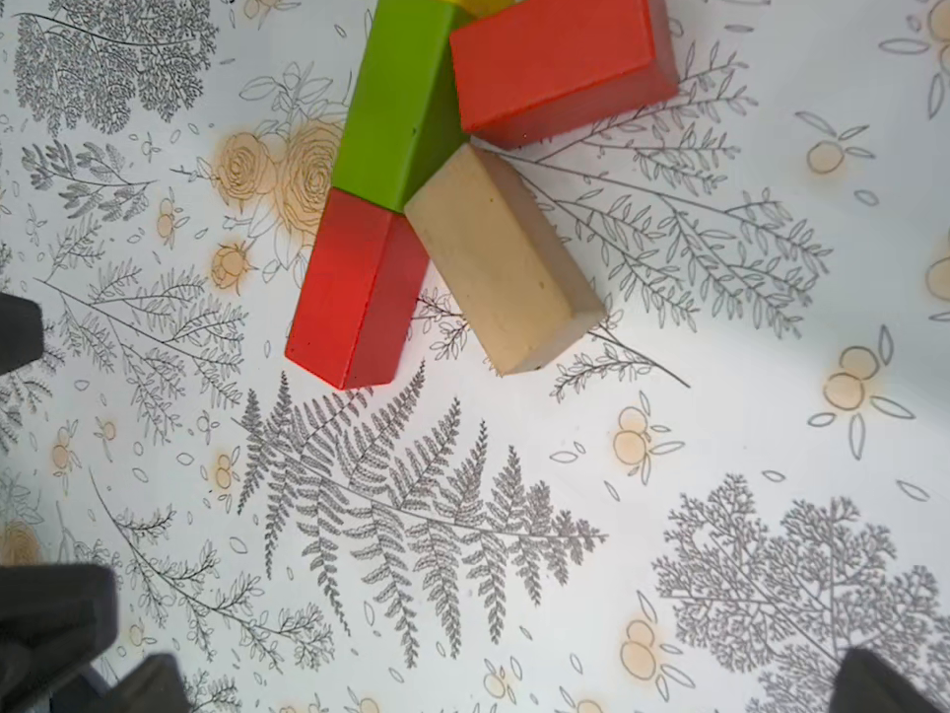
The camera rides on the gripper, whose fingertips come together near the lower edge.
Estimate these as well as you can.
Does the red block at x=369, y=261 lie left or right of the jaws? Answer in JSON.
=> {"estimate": "left"}
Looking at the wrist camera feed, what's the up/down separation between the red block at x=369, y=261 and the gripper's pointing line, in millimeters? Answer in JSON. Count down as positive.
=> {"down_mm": -5}
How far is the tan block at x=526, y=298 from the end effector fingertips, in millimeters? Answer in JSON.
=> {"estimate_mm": 108}
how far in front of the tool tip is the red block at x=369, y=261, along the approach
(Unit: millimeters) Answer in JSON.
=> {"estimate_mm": 136}
